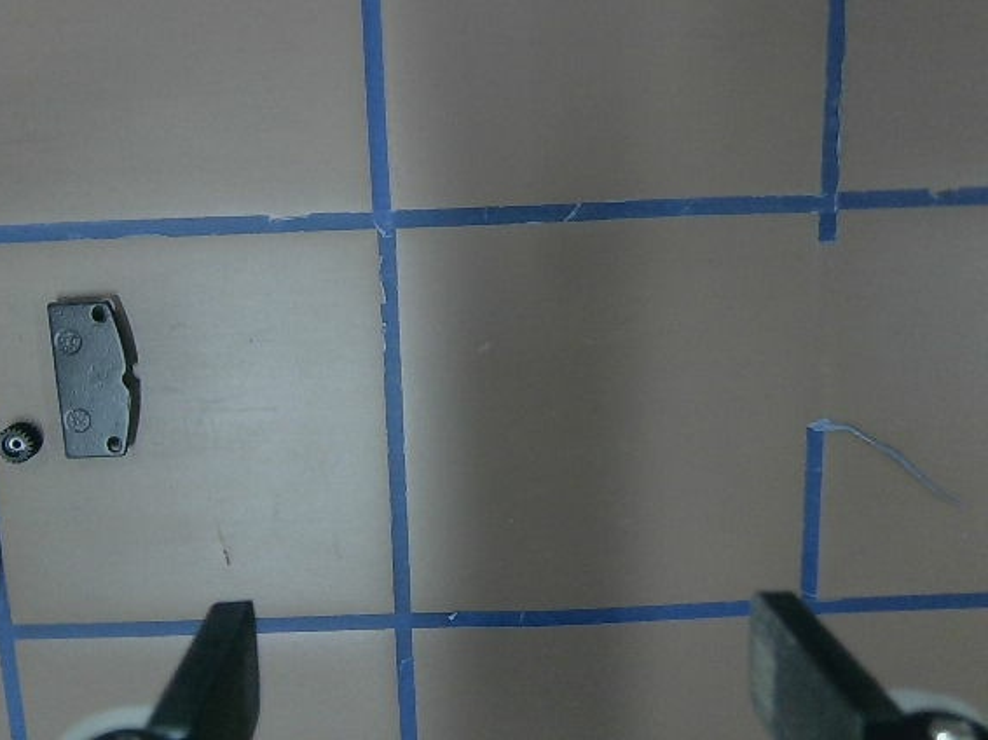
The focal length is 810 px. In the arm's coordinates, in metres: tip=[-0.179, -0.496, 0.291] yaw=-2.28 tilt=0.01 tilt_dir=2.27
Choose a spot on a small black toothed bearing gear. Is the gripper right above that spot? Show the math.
Small black toothed bearing gear: at (20, 442)
Going straight down, the gripper lands at: (461, 359)
Error right in the picture ≈ -0.252 m
Error up in the picture ≈ -0.041 m
Picture right, in the arm's axes = (cos(yaw), sin(yaw)) = (cos(-2.28), sin(-2.28)) = (-0.651, -0.759)
Picture up, in the arm's axes = (-sin(yaw), cos(yaw)) = (0.759, -0.651)
Move = error right · picture right + error up · picture up = -0.252 · (-0.651, -0.759) + (-0.041) · (0.759, -0.651) = (0.133, 0.218) m
Target = tip + move = (-0.179, -0.496) + (0.133, 0.218) = (-0.046, -0.278) m
Distance to move = √(0.133² + 0.218²) = 0.255 m
Lined up (within 0.02 m)? 0.255 ≥ 0.02, so no
